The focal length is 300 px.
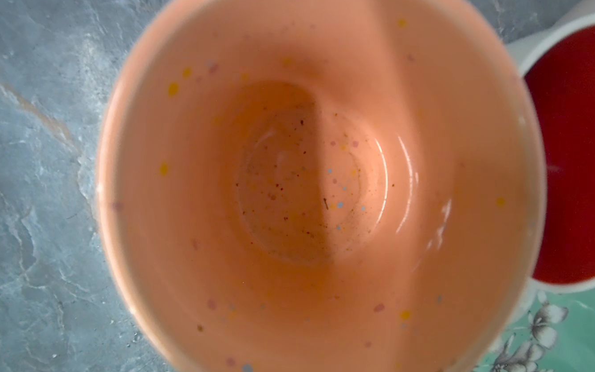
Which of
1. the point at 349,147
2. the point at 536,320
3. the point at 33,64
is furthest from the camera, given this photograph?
the point at 536,320

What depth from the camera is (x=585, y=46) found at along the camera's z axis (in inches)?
3.48

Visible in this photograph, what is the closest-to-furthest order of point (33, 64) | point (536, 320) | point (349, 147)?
point (349, 147) → point (33, 64) → point (536, 320)

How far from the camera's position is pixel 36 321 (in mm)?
165

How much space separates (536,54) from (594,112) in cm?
5.8

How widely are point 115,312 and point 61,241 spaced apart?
4.3 cm

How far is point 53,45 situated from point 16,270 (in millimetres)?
103

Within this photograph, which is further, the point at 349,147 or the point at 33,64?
the point at 33,64

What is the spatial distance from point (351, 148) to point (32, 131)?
5.78 inches

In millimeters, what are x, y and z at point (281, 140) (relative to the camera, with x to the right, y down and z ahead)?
(-6, -18, 128)

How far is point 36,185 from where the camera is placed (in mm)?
156

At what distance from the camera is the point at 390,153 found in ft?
0.39

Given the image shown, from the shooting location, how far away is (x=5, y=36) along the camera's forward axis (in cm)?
14.7

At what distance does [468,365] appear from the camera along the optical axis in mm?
58

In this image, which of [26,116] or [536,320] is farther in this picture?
[536,320]

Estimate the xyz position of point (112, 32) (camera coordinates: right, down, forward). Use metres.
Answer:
(-0.082, -0.065, 0.149)

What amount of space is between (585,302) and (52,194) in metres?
0.33

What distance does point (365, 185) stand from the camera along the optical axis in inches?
4.95

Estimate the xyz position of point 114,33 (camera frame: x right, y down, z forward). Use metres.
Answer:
(-0.082, -0.064, 0.149)

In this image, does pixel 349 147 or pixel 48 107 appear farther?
pixel 48 107

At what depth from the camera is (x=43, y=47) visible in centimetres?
14.8

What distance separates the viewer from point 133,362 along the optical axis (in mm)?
172
